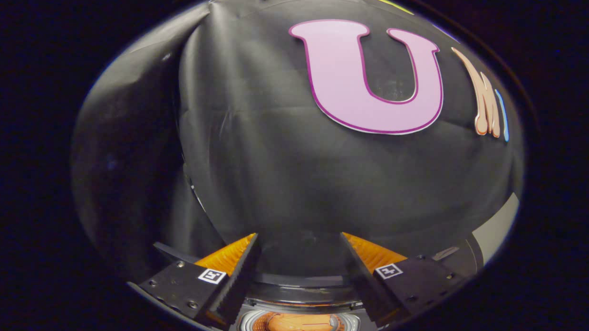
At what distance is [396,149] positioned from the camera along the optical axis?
0.251 metres

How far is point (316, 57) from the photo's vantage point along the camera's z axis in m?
0.204

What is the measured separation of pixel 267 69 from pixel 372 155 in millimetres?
271

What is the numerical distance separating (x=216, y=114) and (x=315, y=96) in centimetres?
18.8

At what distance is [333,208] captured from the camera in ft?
1.049

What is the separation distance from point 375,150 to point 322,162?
10.6cm

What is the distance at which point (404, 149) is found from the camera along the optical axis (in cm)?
24.5

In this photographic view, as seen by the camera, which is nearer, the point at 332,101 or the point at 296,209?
the point at 332,101

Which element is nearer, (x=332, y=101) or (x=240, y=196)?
(x=332, y=101)

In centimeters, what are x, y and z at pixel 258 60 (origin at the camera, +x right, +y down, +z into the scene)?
(-6.9, -22.9, 22.2)

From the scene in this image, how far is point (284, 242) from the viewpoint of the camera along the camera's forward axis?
1.082ft

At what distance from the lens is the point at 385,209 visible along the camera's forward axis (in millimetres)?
299

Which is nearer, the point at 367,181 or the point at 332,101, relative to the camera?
the point at 332,101

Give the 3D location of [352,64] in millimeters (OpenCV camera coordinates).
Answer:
(96, -201, 198)

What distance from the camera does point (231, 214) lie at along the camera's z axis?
32.7 cm

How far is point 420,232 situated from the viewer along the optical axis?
0.908 ft

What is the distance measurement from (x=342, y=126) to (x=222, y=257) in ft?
0.895

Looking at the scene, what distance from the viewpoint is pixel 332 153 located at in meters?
0.284

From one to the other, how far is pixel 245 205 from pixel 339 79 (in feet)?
1.159

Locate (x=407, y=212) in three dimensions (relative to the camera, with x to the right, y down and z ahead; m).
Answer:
(0.275, 0.128, 0.289)

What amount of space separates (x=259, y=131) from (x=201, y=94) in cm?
14.9
